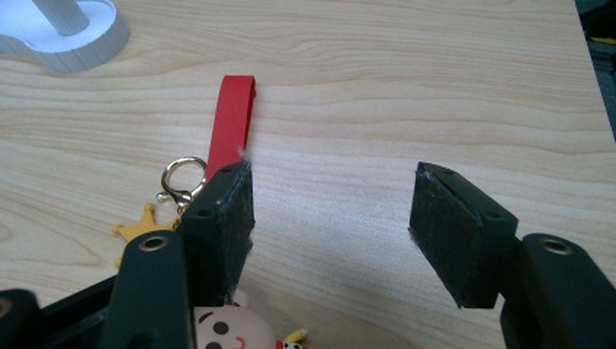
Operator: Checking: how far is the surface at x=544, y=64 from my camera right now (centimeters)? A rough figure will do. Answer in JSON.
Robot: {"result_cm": 19}
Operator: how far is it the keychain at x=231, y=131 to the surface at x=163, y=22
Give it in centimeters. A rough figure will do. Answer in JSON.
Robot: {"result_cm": 12}
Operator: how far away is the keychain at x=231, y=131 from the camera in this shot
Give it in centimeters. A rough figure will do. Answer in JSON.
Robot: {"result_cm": 16}
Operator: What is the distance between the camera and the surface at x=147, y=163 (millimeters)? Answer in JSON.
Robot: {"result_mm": 164}
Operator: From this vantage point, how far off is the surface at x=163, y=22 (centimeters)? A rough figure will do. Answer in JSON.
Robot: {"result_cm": 22}
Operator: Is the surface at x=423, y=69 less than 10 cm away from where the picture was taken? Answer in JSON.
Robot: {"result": false}
